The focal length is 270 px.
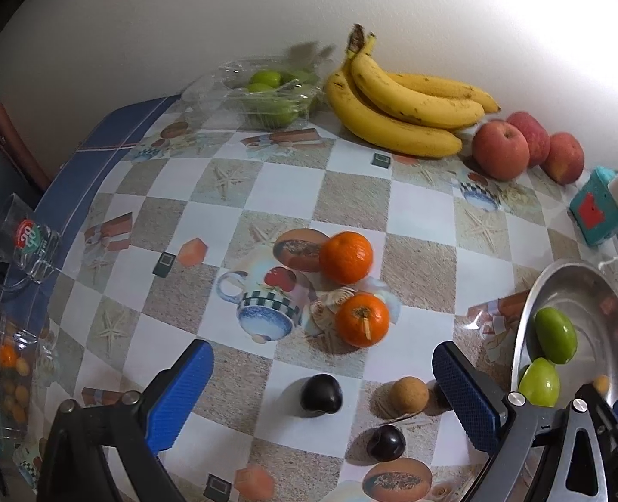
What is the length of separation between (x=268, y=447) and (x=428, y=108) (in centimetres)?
34.0

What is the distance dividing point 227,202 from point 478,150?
0.283m

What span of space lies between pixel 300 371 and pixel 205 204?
18.5 centimetres

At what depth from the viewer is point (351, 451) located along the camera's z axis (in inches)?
5.71

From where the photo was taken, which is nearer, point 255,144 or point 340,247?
point 340,247

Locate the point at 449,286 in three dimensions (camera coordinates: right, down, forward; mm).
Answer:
(117, 28, 197)

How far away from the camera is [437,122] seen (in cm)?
23.6

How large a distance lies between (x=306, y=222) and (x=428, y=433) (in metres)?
0.204

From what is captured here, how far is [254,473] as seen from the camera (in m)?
0.139

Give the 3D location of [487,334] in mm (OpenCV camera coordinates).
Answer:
(147, 68, 174)

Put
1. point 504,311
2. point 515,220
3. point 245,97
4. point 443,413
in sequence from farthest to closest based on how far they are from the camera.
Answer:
point 245,97 > point 515,220 > point 504,311 > point 443,413

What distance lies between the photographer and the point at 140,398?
63 mm

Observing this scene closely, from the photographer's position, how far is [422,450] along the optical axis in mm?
139

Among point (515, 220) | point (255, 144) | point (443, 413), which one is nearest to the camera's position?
point (443, 413)

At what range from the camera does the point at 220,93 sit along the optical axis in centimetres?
27.5

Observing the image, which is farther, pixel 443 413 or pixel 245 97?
pixel 245 97

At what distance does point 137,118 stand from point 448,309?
0.587m

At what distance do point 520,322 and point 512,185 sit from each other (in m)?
0.194

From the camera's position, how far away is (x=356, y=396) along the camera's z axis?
0.166m

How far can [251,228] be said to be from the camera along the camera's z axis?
0.238 m

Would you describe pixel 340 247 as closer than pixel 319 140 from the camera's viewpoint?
Yes

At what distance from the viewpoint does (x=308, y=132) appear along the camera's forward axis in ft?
0.991

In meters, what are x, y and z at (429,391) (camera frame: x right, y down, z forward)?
(0.088, 0.103, 0.161)
